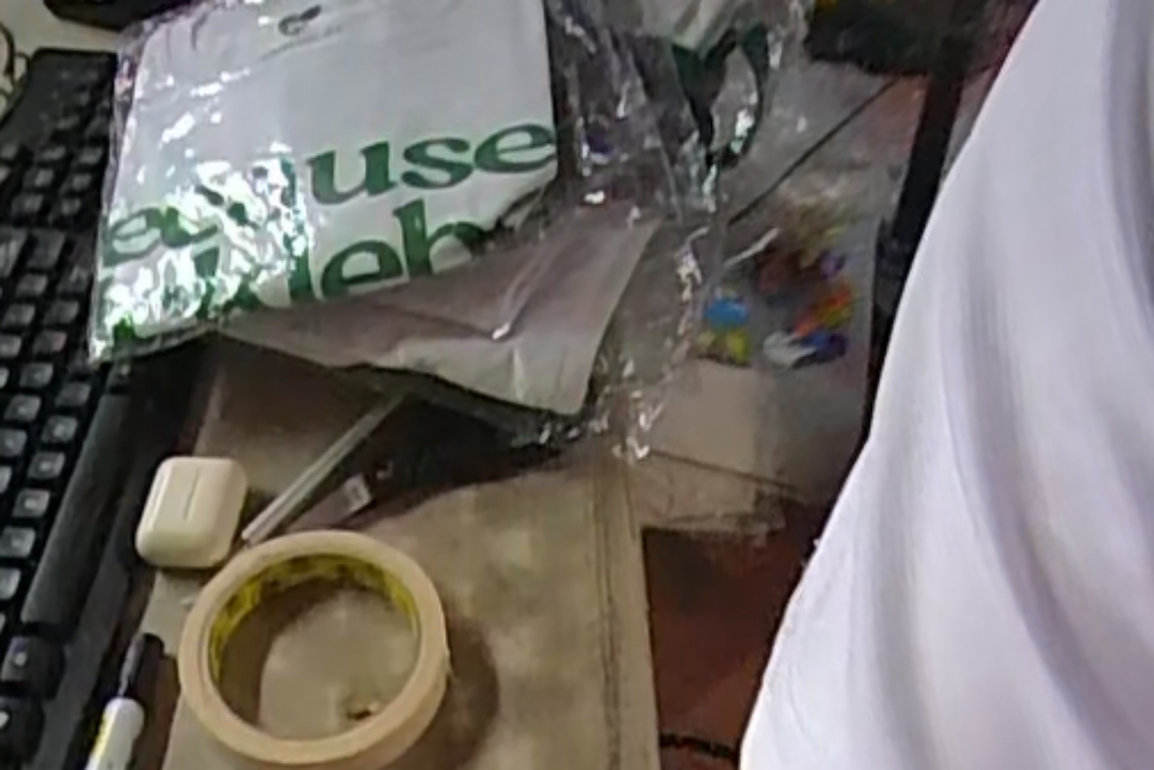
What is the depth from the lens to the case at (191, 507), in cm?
52.6
